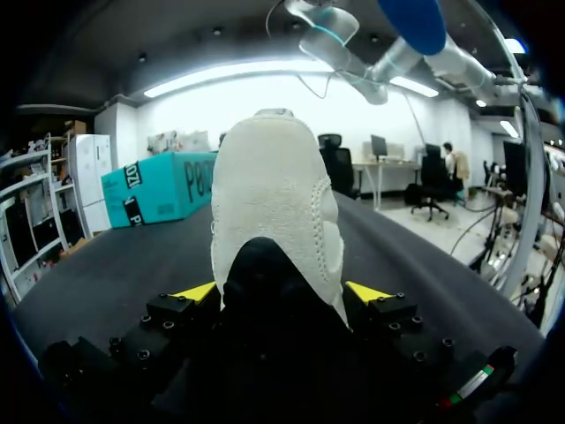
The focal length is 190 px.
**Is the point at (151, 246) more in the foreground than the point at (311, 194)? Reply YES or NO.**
NO

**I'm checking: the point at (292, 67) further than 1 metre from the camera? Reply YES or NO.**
YES

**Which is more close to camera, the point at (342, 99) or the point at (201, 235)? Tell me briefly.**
The point at (201, 235), it seems.

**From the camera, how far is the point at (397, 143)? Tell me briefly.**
I'd say 3.10 metres.

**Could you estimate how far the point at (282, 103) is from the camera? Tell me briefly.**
The depth is 2.75 metres.

